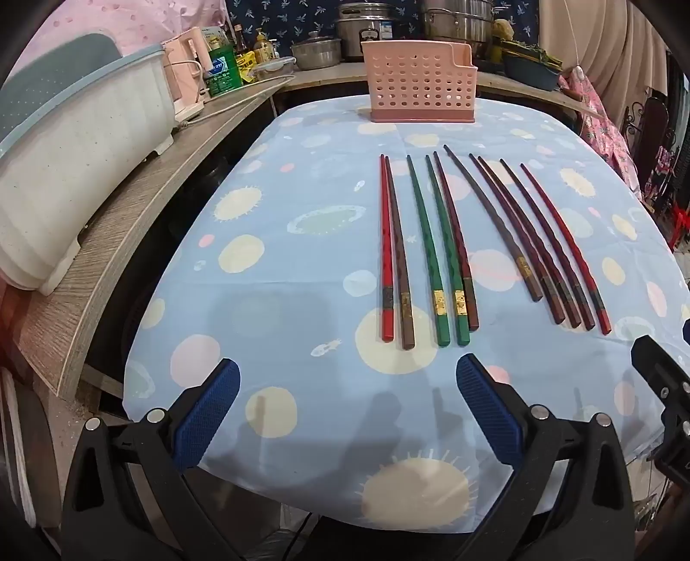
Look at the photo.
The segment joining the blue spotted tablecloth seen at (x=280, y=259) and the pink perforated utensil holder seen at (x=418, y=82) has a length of 351mm.
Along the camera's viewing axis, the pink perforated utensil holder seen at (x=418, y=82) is 320mm out.
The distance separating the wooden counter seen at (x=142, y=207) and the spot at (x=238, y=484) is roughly 266mm.
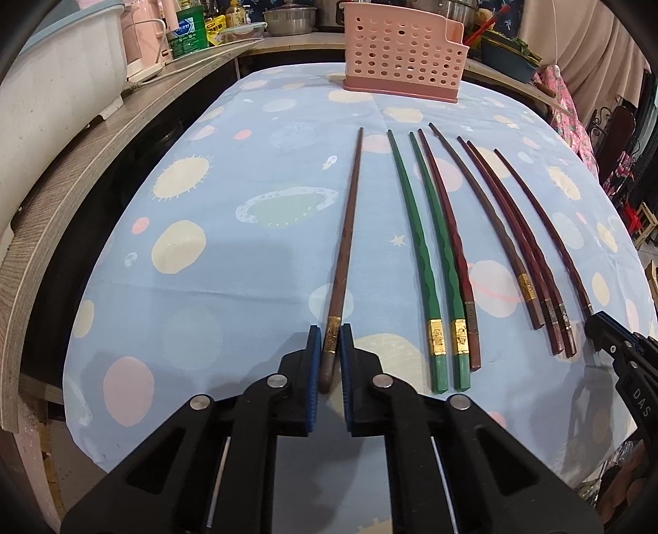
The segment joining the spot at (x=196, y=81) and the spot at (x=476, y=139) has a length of 394mm.
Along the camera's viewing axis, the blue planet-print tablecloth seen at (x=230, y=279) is 146mm out.
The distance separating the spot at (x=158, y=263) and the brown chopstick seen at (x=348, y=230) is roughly 137mm.
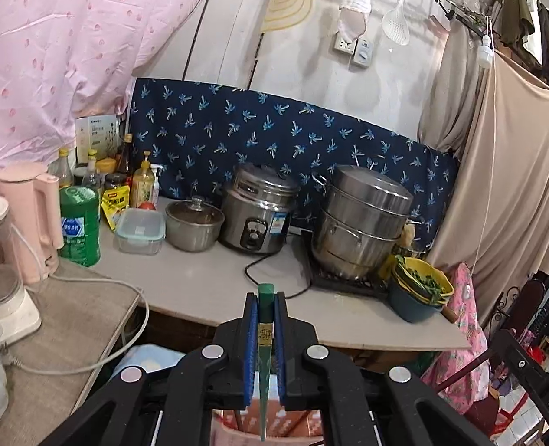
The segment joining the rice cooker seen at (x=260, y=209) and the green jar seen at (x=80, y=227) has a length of 510mm.
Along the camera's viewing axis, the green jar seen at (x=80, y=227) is 509mm out.
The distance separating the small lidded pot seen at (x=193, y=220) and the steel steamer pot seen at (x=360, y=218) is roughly 483mm.
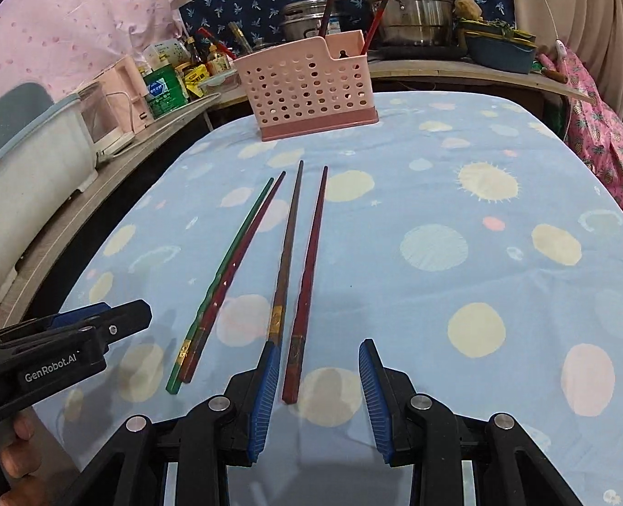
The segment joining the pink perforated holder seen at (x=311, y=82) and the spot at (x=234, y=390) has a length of 389mm.
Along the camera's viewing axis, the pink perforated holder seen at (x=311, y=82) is 346mm out.
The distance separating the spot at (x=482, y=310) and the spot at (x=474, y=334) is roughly 18mm.
